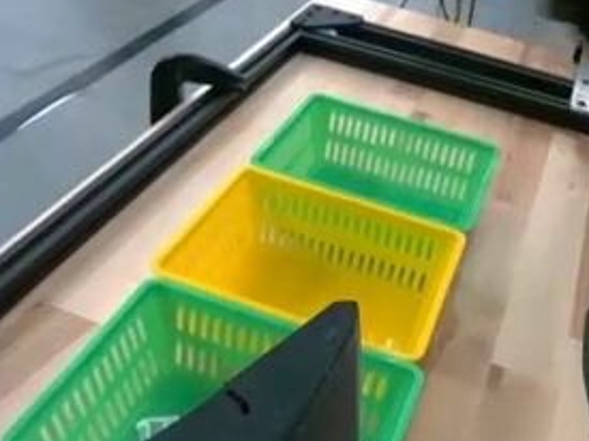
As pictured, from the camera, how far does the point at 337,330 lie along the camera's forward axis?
0.095 meters

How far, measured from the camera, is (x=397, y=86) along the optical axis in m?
0.680

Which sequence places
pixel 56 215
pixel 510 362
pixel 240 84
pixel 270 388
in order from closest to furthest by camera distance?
pixel 270 388
pixel 510 362
pixel 56 215
pixel 240 84

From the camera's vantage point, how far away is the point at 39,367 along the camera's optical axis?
410 mm

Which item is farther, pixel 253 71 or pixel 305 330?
pixel 253 71

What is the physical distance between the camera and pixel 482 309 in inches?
18.14

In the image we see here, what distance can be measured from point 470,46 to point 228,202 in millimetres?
425

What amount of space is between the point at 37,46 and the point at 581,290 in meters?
2.277

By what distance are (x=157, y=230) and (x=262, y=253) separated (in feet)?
0.242

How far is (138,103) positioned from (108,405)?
1878mm

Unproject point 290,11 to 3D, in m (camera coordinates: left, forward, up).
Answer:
(0.008, 2.714, 0.806)

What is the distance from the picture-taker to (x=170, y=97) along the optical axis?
626 mm

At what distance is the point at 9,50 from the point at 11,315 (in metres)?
2.174

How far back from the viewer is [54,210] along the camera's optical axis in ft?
1.605

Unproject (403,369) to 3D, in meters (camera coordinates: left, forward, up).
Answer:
(-0.054, 0.340, -0.073)

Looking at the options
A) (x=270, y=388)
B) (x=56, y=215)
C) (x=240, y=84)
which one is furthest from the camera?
(x=240, y=84)

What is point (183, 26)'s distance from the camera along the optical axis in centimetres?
257.4

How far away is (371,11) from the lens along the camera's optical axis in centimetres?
79.9

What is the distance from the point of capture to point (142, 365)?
0.383 meters

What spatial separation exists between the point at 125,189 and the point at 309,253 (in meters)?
0.139

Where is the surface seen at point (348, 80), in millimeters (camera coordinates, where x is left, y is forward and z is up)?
(-54, 683, 138)

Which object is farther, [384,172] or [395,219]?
[384,172]

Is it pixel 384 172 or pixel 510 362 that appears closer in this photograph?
pixel 510 362
